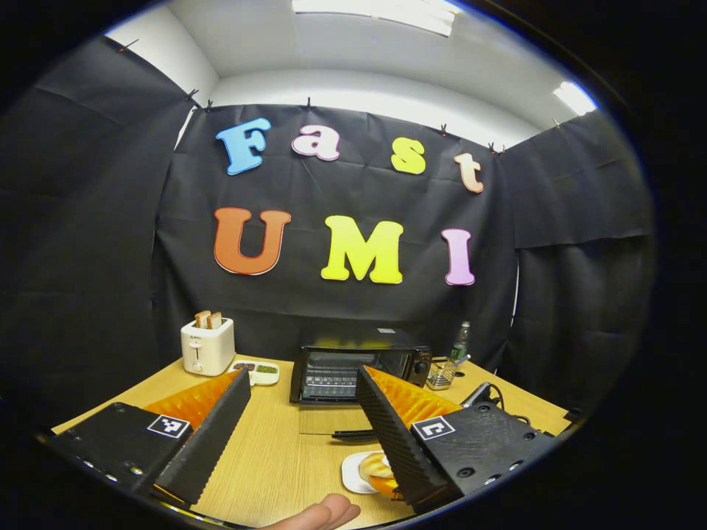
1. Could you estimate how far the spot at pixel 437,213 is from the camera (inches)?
38.7
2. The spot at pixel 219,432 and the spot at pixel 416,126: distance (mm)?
1403
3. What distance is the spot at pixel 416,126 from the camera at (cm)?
103.2
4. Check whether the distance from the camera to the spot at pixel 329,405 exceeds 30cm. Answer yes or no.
yes
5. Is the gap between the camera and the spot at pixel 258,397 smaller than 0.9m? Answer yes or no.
yes
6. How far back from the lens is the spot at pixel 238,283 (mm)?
772
